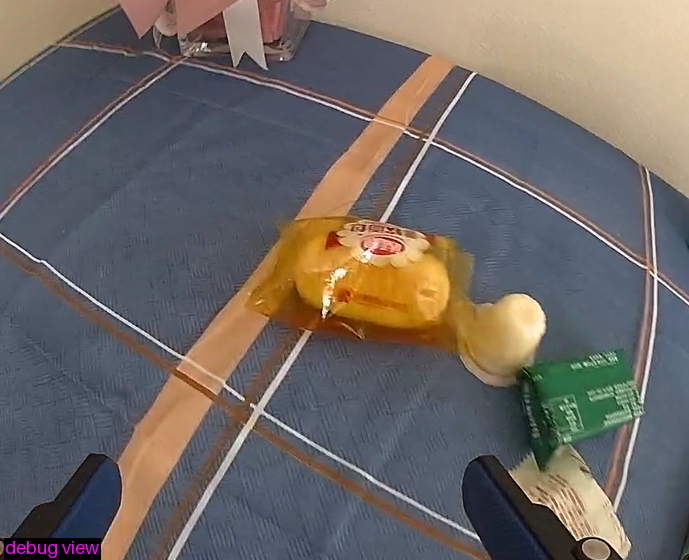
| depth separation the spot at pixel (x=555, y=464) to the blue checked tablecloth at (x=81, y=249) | 3.9 centimetres |
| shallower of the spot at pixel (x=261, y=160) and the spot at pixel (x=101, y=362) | the spot at pixel (x=101, y=362) |
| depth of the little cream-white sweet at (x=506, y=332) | 19.6 centimetres |
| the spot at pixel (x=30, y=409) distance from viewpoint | 16.8 centimetres |
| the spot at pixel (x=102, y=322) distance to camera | 20.0 centimetres |
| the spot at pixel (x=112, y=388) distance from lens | 18.2 centimetres |
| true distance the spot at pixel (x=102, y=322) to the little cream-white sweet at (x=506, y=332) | 20.4 centimetres |
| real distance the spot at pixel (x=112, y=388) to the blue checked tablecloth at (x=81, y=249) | 9.5 centimetres |
